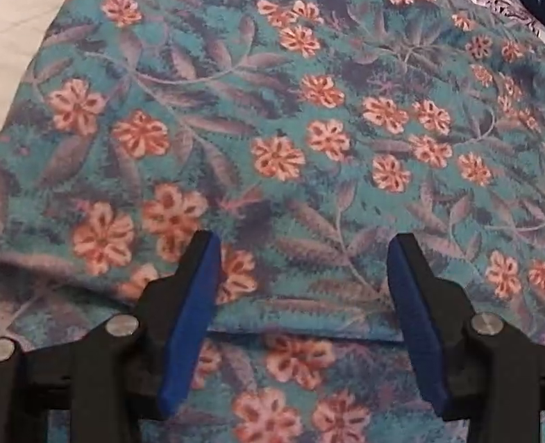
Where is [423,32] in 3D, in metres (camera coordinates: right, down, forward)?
(0.085, -0.104, 0.210)

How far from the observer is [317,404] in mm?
106

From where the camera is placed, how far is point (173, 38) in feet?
0.481

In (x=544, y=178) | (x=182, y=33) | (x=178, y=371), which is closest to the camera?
(x=178, y=371)

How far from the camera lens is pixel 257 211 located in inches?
4.90

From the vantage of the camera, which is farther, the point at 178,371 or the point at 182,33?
the point at 182,33

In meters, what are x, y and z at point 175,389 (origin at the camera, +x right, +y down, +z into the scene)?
(-0.019, 0.033, 0.077)

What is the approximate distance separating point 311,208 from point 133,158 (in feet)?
0.181

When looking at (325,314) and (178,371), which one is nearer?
(178,371)

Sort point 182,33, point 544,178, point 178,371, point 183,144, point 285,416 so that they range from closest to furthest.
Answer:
point 178,371, point 285,416, point 183,144, point 182,33, point 544,178

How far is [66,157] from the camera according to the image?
0.358 ft

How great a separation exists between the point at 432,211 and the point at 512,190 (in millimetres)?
54

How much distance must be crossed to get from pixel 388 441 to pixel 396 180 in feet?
0.301

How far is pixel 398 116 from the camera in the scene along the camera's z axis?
0.170 metres

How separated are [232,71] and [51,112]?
0.228ft

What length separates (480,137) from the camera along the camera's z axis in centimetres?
18.2

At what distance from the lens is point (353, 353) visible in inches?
4.51

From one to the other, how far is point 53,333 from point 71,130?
58 mm

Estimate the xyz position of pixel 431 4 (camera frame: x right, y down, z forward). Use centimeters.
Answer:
(9.2, -12.3, 21.0)

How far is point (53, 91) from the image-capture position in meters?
0.115

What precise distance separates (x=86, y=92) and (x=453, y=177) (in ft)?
0.464

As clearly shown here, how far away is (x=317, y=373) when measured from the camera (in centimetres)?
11.0

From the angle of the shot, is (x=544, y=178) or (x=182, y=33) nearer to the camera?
(x=182, y=33)
